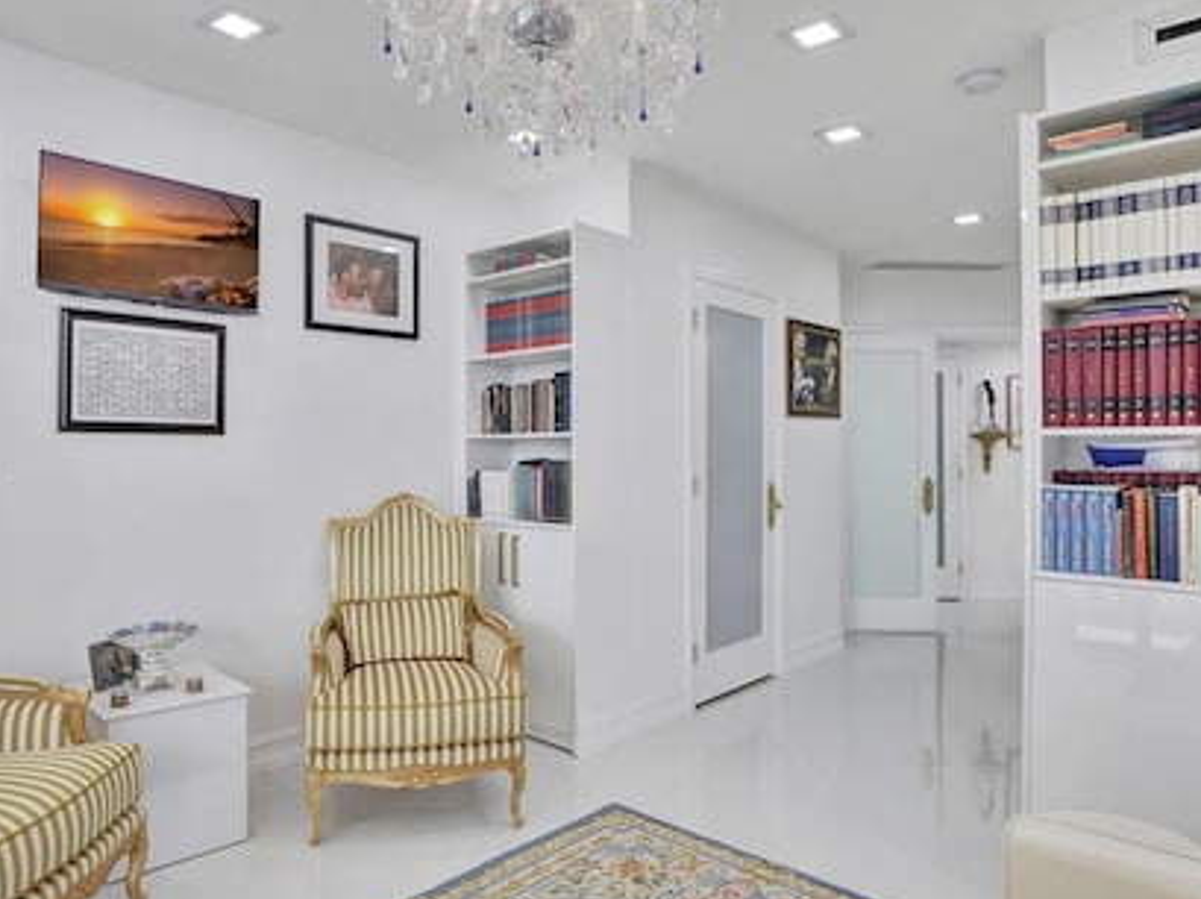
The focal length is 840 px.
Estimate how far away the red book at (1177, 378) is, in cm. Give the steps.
Opposite edges: (1178, 321), (1177, 424)
Real size ≈ 28.8 cm
Apparent size = √((1178 − 1177)² + (424 − 321)²) = 103 px
Distance = focal length × real size / apparent size = 840 × 28.8 / 103 = 234.9 cm
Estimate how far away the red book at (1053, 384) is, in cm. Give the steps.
Opposite edges: (1053, 328), (1053, 426)
Real size ≈ 29.9 cm
Apparent size = 426 − 328 = 98 px
Distance = focal length × real size / apparent size = 840 × 29.9 / 98 = 256.3 cm
